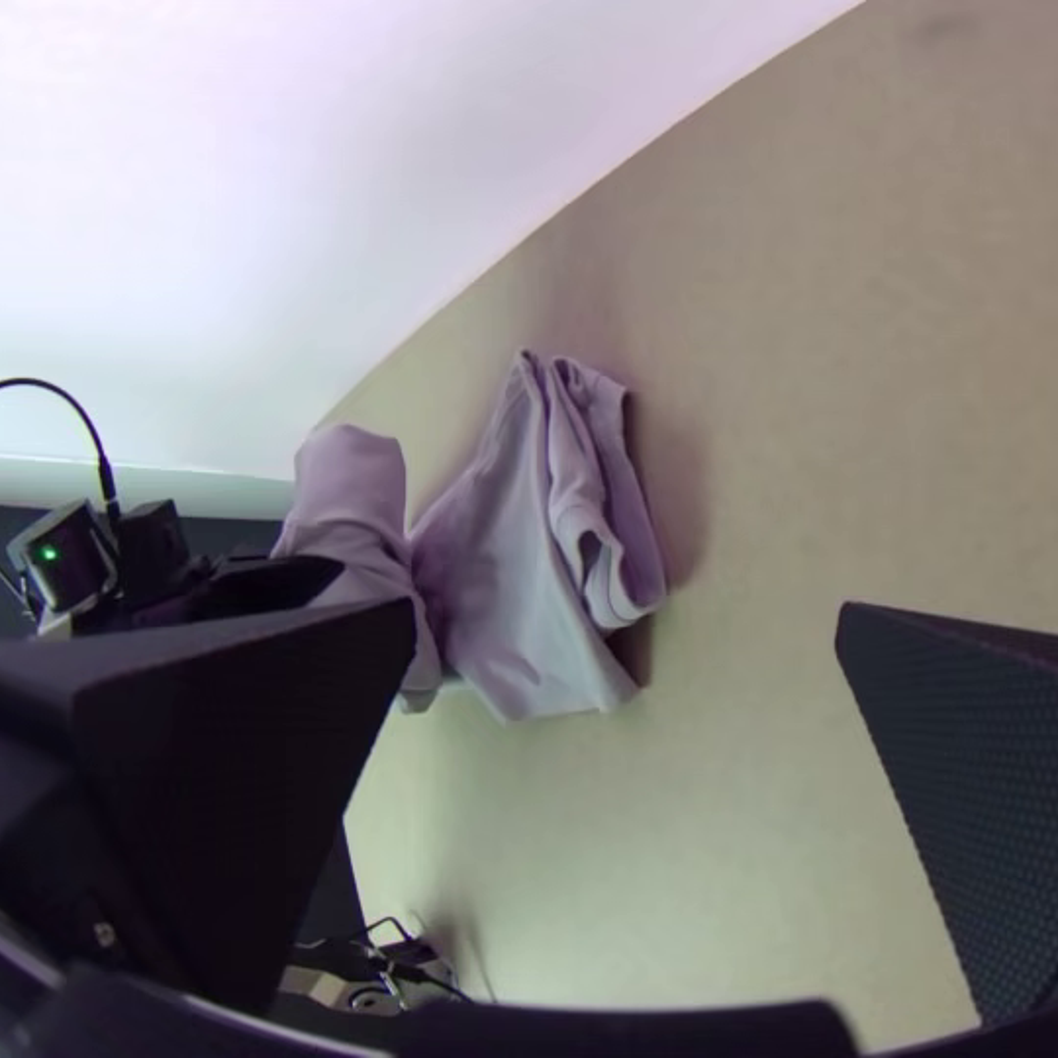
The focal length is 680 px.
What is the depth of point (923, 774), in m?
0.077
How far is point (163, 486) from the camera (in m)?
1.171
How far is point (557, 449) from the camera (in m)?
0.361
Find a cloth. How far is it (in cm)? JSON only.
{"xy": [535, 563], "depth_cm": 38.8}
